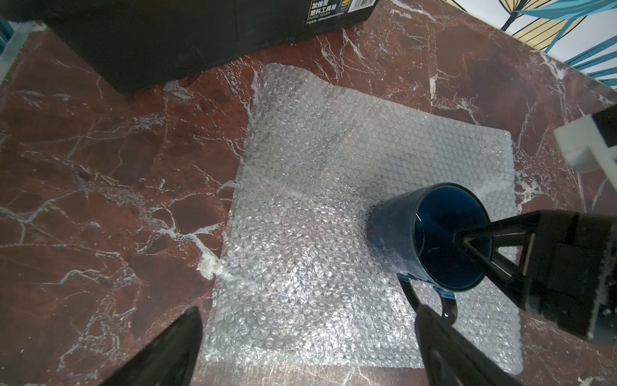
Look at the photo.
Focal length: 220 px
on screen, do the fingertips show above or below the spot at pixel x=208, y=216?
Below

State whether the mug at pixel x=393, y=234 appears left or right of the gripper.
Right

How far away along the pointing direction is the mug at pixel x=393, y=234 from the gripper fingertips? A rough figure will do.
4 inches

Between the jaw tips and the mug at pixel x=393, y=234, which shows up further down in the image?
The jaw tips

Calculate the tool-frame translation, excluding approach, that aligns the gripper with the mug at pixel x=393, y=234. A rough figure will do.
Right 3 inches; down 2 inches

